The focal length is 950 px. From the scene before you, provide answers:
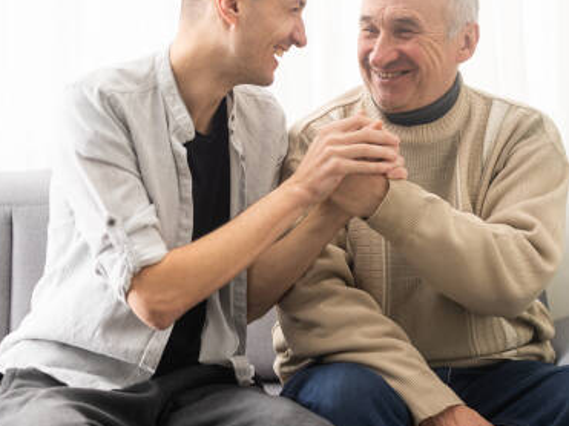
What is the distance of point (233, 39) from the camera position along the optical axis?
5.51 ft

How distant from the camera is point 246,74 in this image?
1.71m

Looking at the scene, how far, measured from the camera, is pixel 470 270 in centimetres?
167

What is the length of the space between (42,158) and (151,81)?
0.77 metres

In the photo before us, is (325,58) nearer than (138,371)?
No

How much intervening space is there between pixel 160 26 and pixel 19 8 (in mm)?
357

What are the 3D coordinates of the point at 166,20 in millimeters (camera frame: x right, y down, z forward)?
(-302, -493, 2406)

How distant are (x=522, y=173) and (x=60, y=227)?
876 mm

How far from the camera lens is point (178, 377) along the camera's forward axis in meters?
1.70

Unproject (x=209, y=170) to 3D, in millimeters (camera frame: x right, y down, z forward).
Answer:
(-142, -80, 1786)

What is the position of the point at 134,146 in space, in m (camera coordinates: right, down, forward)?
(-0.26, -0.12, 1.66)

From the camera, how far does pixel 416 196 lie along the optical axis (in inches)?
66.3

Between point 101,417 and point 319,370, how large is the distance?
0.40 meters

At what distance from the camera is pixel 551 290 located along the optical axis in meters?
2.65

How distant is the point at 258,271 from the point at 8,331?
25.8 inches

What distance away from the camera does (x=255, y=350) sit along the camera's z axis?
86.0 inches

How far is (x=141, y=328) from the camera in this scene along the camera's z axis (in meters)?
1.65

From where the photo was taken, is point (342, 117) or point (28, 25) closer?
point (342, 117)

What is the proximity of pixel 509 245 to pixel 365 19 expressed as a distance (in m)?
0.52

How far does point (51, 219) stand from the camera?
1.77m

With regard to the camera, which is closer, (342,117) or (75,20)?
(342,117)
